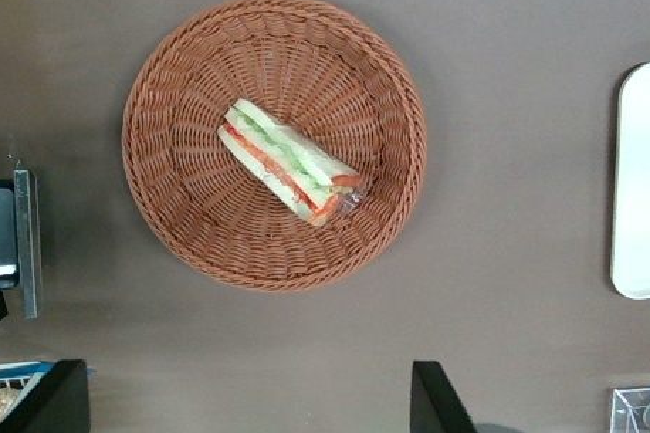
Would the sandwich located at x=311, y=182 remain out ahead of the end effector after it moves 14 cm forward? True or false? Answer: true
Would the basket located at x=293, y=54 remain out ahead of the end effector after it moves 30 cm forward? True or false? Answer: true
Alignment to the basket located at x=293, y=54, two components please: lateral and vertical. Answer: I'd say 1.3 cm to the right and 12.3 cm up.
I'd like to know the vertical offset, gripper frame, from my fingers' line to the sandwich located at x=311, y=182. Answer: I'd say 0.9 cm up.
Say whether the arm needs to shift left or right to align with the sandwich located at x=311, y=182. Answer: Right.
